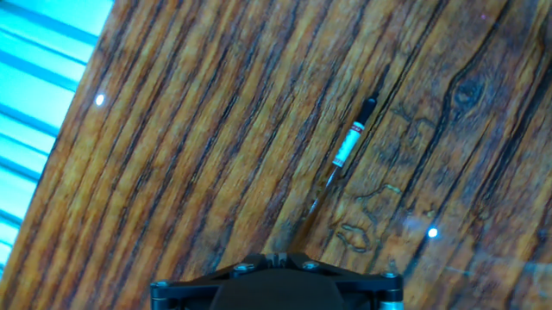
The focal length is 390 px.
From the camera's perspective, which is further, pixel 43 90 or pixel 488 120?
pixel 43 90

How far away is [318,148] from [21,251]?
256mm

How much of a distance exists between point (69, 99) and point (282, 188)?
7.43 inches

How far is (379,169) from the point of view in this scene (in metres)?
0.30

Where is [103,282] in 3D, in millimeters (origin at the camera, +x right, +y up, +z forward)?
(-142, -98, 315)

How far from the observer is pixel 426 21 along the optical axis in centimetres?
30.2

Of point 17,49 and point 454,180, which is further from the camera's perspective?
point 17,49

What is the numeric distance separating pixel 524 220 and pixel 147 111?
30.4 centimetres

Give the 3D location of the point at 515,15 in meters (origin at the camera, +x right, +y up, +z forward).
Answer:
(0.180, 0.111, 0.297)

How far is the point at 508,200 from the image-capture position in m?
0.29

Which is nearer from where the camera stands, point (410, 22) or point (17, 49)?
point (410, 22)

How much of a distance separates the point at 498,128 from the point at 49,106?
35.6 cm

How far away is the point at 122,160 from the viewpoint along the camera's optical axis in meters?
0.32

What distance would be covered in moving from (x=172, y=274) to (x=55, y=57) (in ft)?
0.66

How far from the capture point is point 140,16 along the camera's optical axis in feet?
1.04

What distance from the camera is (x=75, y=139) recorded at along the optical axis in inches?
12.51

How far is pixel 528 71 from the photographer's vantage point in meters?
0.30

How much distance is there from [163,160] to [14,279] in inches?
6.25

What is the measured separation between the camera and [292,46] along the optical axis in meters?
0.31

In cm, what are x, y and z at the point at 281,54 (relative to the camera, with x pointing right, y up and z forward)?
(0.2, 8.4, 30.8)

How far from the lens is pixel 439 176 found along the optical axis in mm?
299
